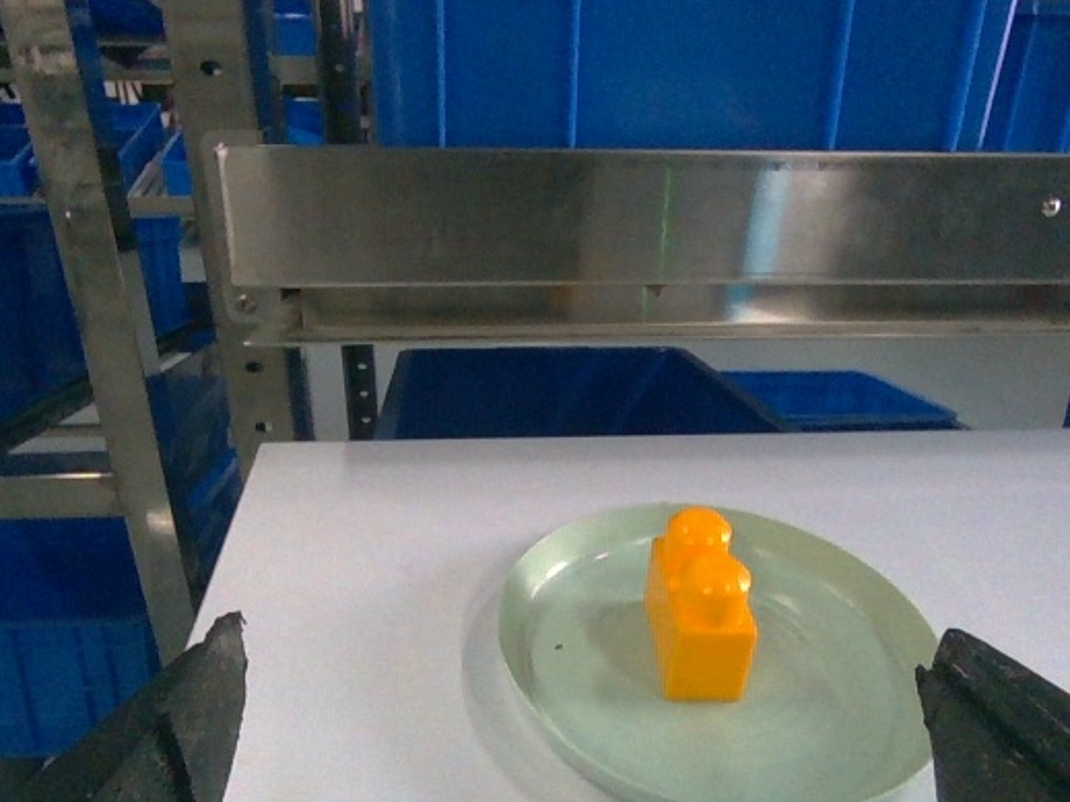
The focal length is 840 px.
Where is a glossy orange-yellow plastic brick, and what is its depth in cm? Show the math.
Position in the image: (704, 627)
Opposite edges: (688, 510), (710, 699)
Size in pixels = √((710 - 688)² + (699 - 510)²) = 190 px
Actual size ≈ 7.5 cm
Distance from the camera = focal length × actual size / size in pixels = 840 × 7.5 / 190 = 33.2 cm
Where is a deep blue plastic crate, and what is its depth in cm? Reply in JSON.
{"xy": [54, 638], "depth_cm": 82.4}
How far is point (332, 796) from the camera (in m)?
0.291
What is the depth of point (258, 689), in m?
0.335
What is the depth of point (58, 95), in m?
0.483
